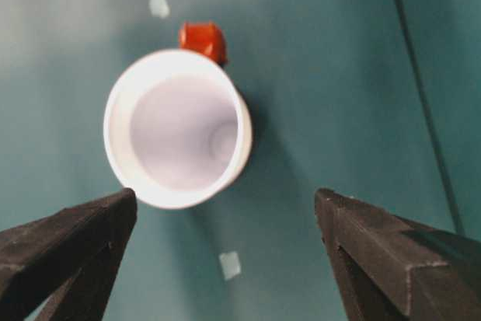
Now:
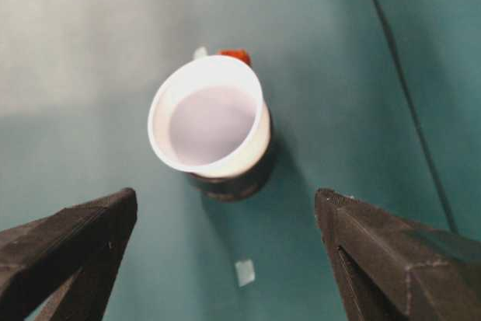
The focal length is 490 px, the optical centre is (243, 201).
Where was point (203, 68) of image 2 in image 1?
[165, 61]
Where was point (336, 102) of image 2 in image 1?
[327, 61]
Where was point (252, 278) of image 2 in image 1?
[238, 272]
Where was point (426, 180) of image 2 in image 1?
[428, 157]
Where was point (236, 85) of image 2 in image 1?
[207, 79]
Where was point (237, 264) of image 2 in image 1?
[221, 257]
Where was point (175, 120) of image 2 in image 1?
[136, 121]
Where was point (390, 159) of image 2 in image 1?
[388, 132]
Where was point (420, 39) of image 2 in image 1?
out of view
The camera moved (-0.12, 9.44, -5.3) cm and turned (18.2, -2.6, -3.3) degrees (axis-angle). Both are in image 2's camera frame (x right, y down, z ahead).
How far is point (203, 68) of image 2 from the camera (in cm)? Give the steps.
Same point in image 1: (165, 61)
Lens distortion: small
With the camera's turn undone = (165, 61) rotated by (-18.2, 2.6, 3.3) degrees = (194, 217)
Shift in y = 217 - 68 = 149 px
Pixels from centre = 217 - 201 = 16 px
Depth = (focal length × move down - pixels from centre × move ahead) / shift = (490 × 9.44 - 16 × (-5.3)) / 149 = (4625.6 - (-84.8)) / 149 = 4710.4 / 149 = 31.6 cm
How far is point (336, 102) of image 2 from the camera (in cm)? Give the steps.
Same point in image 1: (327, 61)
Lens distortion: small
With the camera's turn undone = (327, 61) rotated by (-18.2, 2.6, 3.3) degrees = (350, 225)
Shift in y = 225 - 102 = 123 px
Pixels from centre = 225 - 201 = 24 px
Depth = (focal length × move down - pixels from centre × move ahead) / shift = (490 × 9.44 - 24 × (-5.3)) / 123 = (4625.6 - (-127.2)) / 123 = 4752.8 / 123 = 38.6 cm
